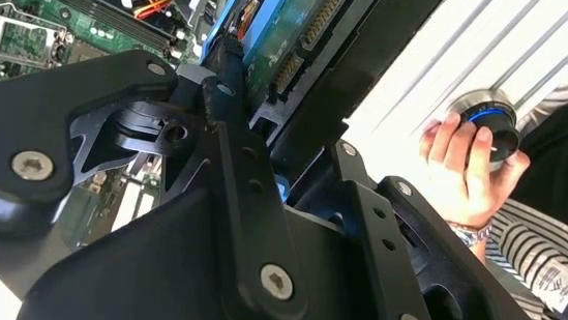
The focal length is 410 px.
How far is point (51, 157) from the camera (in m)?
0.07
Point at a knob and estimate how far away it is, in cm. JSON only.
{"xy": [486, 108], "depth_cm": 42.8}
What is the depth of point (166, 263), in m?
0.07
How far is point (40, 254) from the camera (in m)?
0.06
